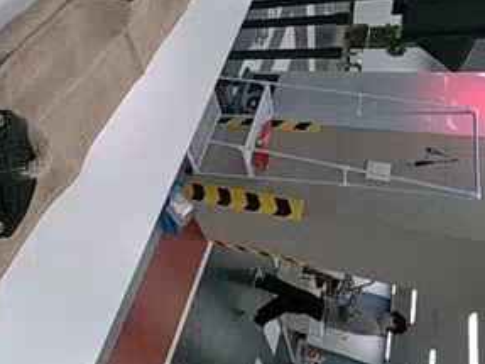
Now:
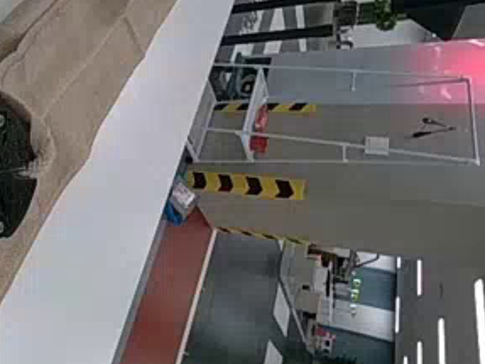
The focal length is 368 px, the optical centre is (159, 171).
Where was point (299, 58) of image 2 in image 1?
[307, 78]
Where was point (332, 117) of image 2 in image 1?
[335, 139]
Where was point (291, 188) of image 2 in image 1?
[289, 207]
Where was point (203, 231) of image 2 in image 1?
[198, 243]
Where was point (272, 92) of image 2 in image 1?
[278, 109]
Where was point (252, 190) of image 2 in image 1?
[250, 206]
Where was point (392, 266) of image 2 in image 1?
[387, 292]
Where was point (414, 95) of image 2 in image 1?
[420, 124]
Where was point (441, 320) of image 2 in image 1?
[433, 351]
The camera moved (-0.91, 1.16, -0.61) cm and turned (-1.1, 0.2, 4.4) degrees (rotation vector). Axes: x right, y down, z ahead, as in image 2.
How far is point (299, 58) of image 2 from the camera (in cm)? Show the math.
In image 1: (307, 78)
Lens distortion: small
Without the rotation = (307, 78) rotated by (1.1, -0.2, -4.4) degrees = (298, 59)
Shift in x = 298 - 299 = -1 px, too small to triangulate
Depth by eye: about 277.8 cm
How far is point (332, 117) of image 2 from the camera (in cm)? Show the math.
In image 1: (335, 139)
Lens distortion: small
Without the rotation = (335, 139) rotated by (1.1, -0.2, -4.4) degrees = (331, 119)
Shift in y = 119 - 117 = 2 px, too small to triangulate
Depth by eye: about 238.4 cm
